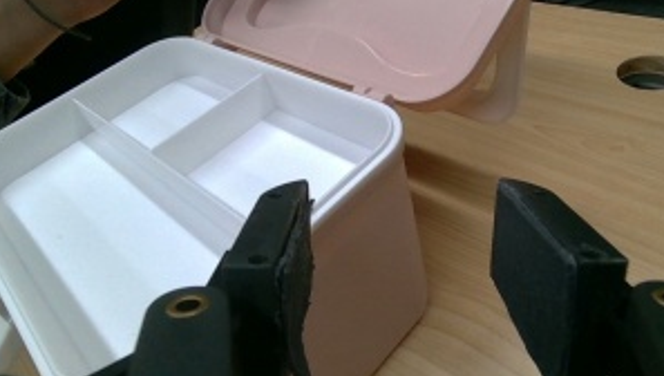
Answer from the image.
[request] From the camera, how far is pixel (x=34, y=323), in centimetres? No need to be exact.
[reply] 17 centimetres.
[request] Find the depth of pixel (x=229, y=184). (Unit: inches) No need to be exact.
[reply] 10 inches.
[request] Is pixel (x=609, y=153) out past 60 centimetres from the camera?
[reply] No.
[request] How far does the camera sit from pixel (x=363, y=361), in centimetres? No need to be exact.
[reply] 25 centimetres.
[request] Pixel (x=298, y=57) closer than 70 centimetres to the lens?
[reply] Yes.
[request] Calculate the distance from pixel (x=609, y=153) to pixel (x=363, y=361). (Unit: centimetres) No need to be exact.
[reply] 23 centimetres.
